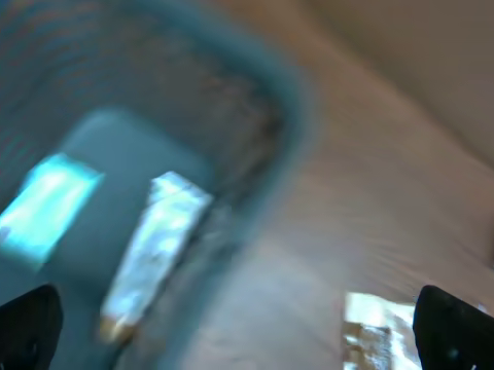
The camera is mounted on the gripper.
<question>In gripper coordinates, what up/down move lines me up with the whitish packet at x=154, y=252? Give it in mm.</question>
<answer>Down: 208mm.</answer>
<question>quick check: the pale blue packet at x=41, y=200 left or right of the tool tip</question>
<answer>Left.</answer>
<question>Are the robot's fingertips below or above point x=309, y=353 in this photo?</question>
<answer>Above.</answer>
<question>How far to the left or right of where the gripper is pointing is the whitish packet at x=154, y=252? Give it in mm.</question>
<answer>Left: 106mm.</answer>
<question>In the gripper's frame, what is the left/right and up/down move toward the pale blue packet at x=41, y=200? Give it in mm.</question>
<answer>Left: 257mm; down: 142mm.</answer>
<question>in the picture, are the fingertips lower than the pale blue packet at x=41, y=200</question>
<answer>Yes.</answer>
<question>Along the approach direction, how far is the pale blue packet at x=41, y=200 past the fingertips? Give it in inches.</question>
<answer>12.6in.</answer>
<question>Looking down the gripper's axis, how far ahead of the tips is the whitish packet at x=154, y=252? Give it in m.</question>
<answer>0.297m.</answer>
